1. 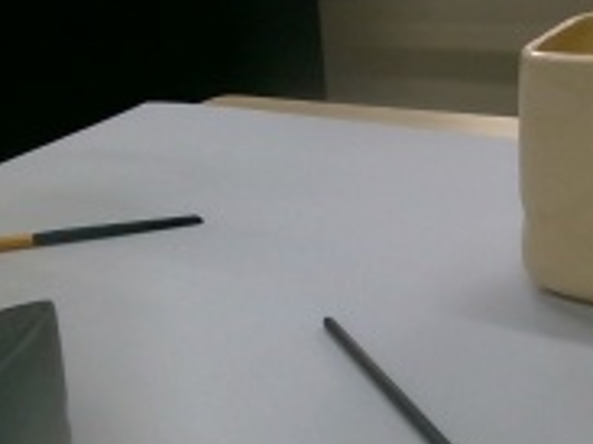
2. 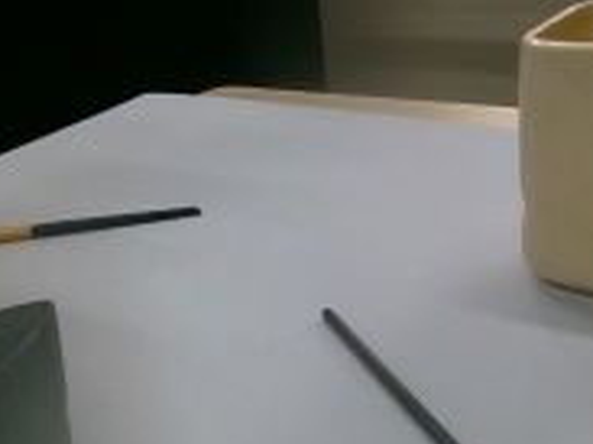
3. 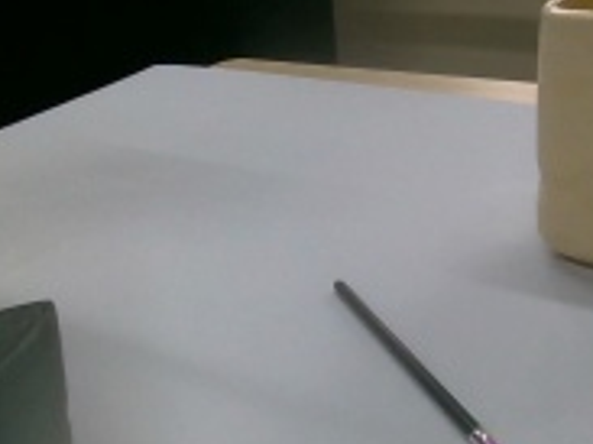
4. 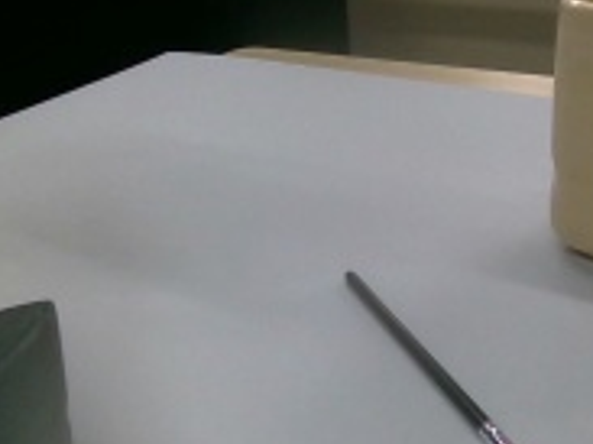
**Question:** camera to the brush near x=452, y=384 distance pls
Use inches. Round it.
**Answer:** 10 inches

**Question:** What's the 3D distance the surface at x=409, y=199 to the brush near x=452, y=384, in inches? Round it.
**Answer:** 6 inches

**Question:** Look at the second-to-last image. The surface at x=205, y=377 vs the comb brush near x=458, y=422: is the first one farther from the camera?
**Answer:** yes

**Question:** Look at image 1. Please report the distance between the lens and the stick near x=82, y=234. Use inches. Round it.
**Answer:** 18 inches

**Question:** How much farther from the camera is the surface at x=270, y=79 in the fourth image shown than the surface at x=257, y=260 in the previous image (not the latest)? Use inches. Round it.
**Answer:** 10 inches

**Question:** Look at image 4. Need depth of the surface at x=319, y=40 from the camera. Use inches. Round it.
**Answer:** 58 inches

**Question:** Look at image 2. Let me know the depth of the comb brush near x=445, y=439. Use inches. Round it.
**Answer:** 9 inches

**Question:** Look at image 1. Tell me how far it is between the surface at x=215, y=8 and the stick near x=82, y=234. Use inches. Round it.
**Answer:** 37 inches

